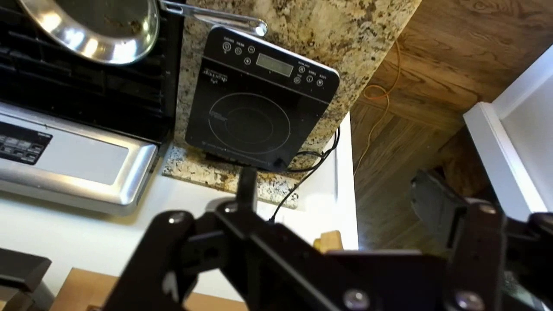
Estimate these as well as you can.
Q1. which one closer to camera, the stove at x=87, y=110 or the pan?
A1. the pan

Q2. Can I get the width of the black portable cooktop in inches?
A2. ~11.4 inches

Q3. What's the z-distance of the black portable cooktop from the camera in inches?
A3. ~27.9 inches

